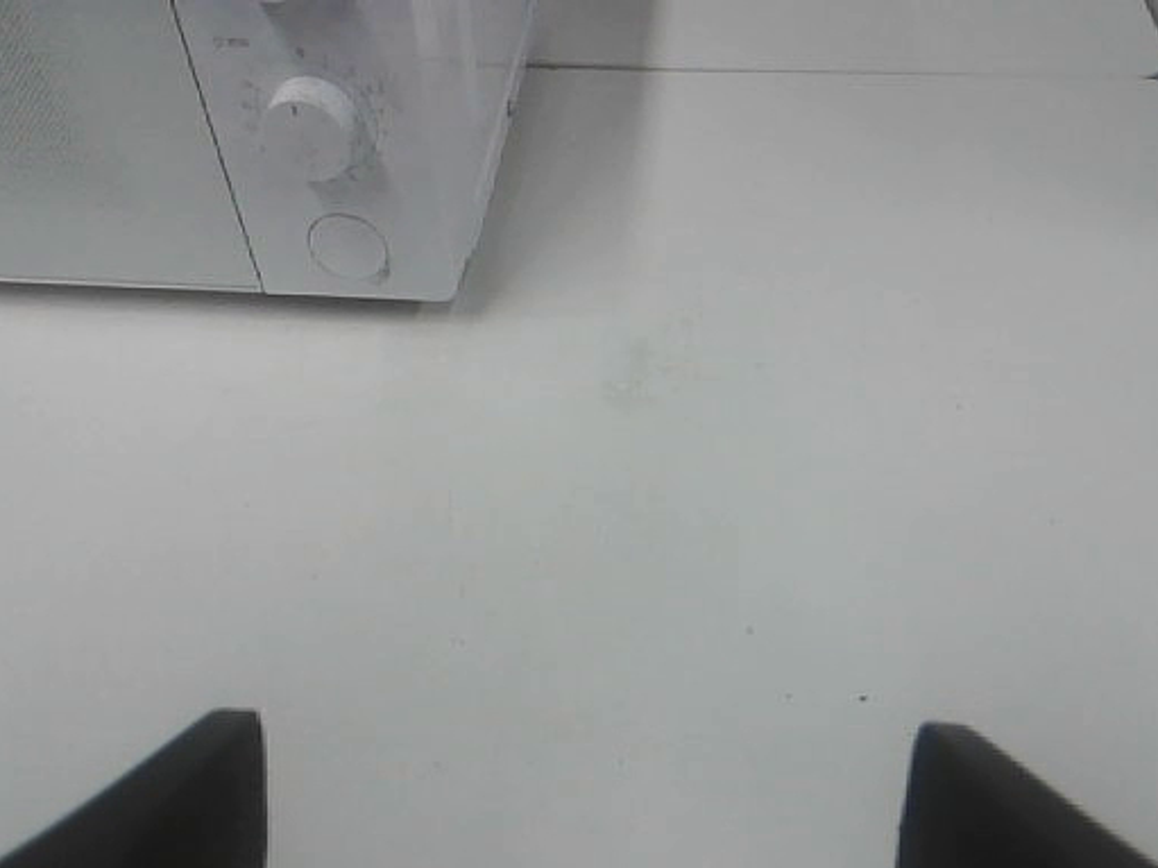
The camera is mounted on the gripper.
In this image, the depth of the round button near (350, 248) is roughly 51.1 centimetres.
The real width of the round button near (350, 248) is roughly 3.4 centimetres.
